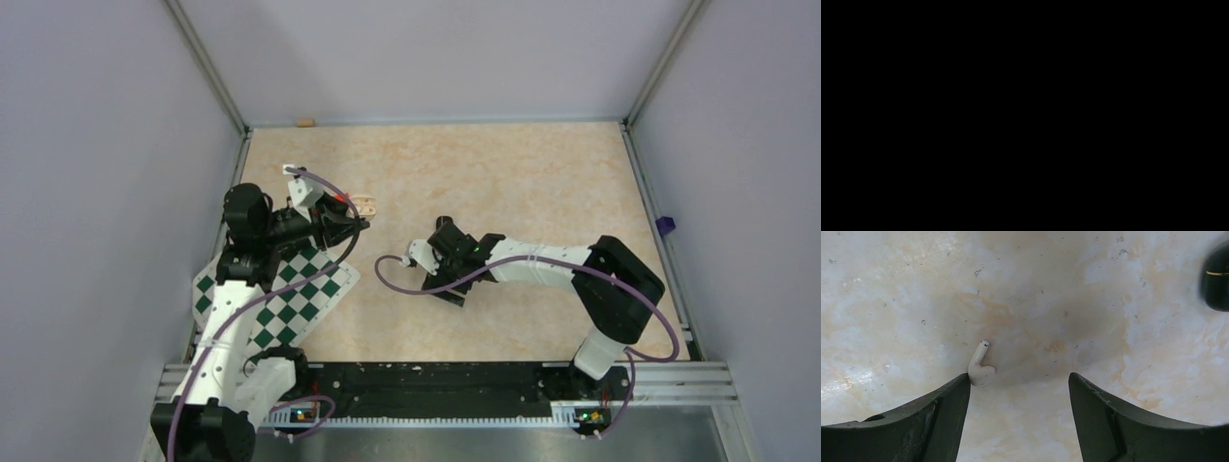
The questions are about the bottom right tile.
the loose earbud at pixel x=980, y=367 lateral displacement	1.1 inches to the left.
